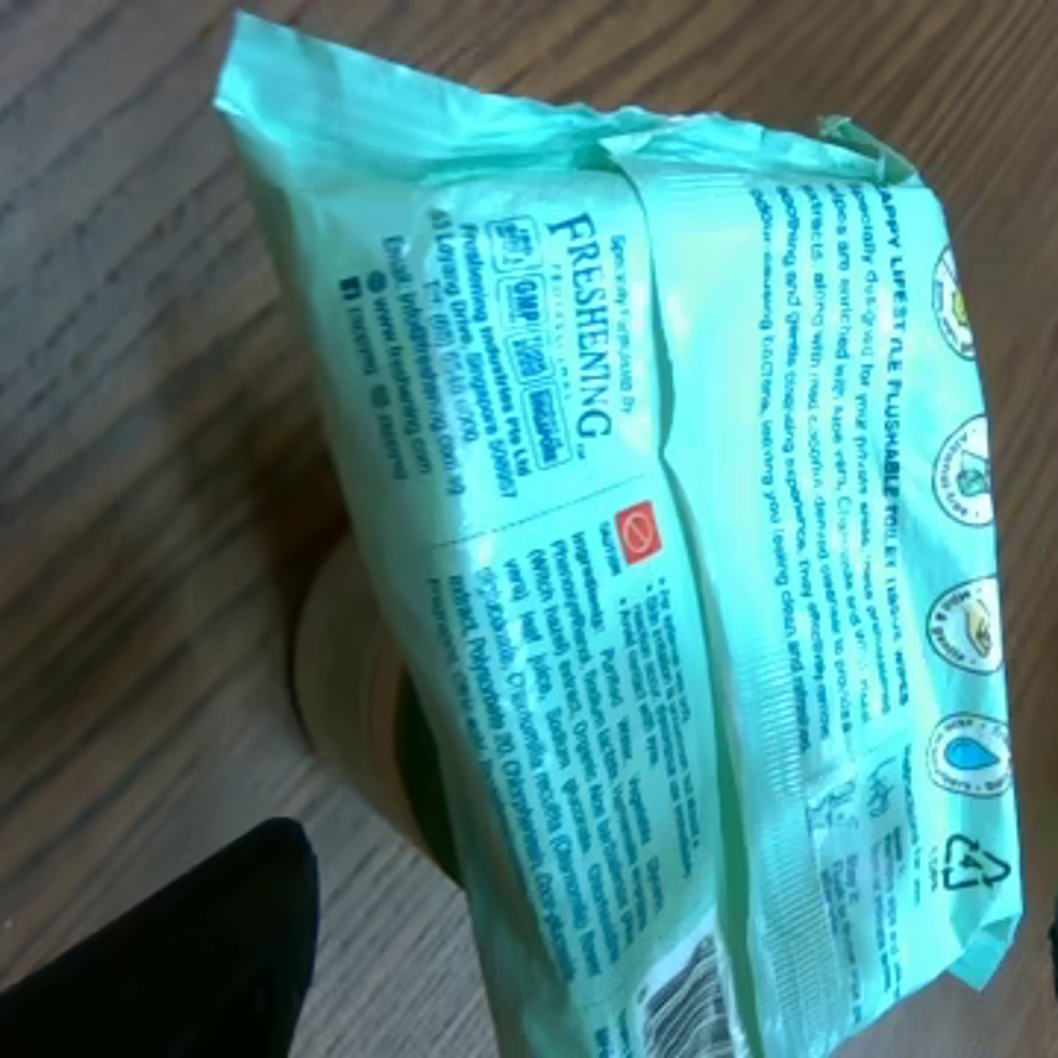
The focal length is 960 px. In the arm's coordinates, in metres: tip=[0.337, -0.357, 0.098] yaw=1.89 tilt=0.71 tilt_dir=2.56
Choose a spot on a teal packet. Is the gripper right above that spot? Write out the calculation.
Teal packet: at (624, 298)
Spot straight below the gripper: (660, 868)
Offset right in the image ≈ -0.010 m
Offset up in the image ≈ 0.054 m
Image right, in the arm's axes = (cos(yaw), sin(yaw)) = (cos(1.89), sin(1.89)) = (-0.314, 0.949)
Image up, in the arm's axes = (-sin(yaw), cos(yaw)) = (-0.949, -0.314)
Move = offset right × image right + offset up × image up = -0.010 × (-0.314, 0.949) + 0.054 × (-0.949, -0.314) = (-0.048, -0.026) m
New position = tip + move = (0.337, -0.357) + (-0.048, -0.026) = (0.289, -0.383) m
Length of the move = √((-0.048)² + (-0.026)²) = 0.055 m
Lined up (within 0.02 m)? 0.055 ≥ 0.02, so no
